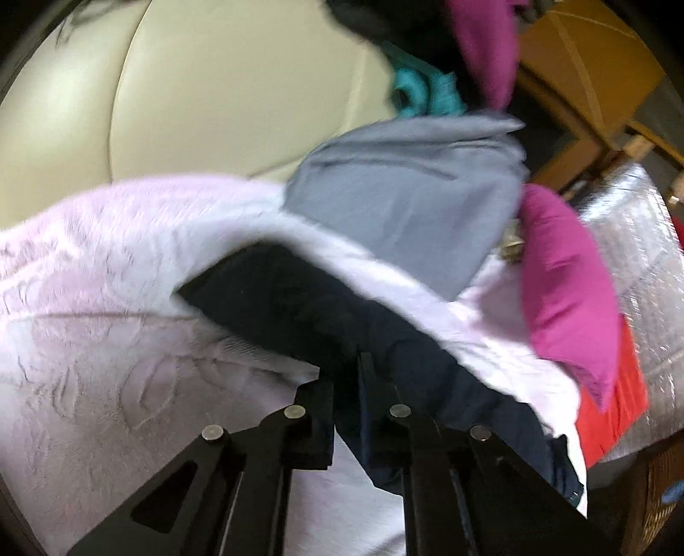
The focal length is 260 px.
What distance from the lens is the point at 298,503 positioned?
0.409 ft

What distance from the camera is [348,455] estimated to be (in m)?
0.158

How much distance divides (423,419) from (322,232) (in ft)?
0.698

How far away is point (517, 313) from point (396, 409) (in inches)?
14.28

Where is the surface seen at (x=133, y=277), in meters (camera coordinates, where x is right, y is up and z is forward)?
(-0.143, 0.010, 0.138)

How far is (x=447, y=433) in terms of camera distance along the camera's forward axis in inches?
2.82

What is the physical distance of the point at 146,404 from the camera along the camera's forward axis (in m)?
0.112

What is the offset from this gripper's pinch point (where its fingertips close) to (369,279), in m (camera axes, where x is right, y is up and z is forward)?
(0.027, 0.048, 0.127)

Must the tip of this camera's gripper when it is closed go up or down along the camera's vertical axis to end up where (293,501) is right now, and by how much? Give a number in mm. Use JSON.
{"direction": "down", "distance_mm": 95}

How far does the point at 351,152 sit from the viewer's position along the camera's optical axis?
257 millimetres

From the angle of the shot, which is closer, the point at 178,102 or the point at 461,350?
the point at 178,102

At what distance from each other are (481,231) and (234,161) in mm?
313

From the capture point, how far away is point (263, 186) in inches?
9.49

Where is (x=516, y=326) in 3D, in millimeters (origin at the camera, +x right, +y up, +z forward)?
(270, -53, 341)

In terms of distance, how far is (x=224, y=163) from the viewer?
20.8 cm

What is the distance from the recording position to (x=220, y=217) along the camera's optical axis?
19.8cm

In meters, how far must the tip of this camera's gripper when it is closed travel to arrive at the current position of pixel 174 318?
0.110

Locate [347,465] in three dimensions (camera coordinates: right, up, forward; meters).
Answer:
(0.004, -0.119, 0.153)

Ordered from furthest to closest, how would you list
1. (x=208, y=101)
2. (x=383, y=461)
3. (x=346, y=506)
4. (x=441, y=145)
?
1. (x=441, y=145)
2. (x=208, y=101)
3. (x=346, y=506)
4. (x=383, y=461)

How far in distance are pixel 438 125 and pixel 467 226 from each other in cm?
13.7

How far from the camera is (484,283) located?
0.369 metres

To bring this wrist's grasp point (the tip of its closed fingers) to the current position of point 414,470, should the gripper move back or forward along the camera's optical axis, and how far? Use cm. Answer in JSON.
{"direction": "back", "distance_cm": 7.7}

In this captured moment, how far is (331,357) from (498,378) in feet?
0.832

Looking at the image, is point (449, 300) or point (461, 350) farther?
point (449, 300)

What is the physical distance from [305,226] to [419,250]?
0.433 feet

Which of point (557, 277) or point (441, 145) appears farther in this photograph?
point (441, 145)

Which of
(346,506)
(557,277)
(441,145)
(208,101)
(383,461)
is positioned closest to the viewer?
(383,461)
